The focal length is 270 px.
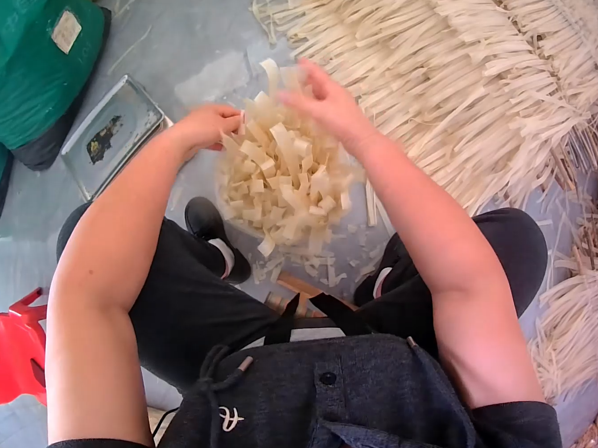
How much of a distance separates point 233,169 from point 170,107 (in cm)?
53.0

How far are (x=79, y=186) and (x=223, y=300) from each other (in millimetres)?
613

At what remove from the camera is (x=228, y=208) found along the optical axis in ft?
1.230

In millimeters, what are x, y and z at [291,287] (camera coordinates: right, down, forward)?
(-19, 169, 711)

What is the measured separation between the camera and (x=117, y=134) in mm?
606

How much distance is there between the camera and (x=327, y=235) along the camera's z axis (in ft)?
1.154

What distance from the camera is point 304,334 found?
0.342 m

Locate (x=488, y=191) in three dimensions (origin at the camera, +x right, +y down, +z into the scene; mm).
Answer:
(572, -89, 676)

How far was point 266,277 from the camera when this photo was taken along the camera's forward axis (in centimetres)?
71.7

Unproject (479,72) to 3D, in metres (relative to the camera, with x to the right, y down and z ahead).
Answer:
(0.512, -0.412, 0.553)

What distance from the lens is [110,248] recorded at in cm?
20.0

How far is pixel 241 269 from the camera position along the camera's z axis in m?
0.679

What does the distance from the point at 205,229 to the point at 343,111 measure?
17.53 inches

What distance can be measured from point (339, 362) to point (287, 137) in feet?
0.860

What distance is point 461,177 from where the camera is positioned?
68.5cm

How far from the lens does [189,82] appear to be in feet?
2.367
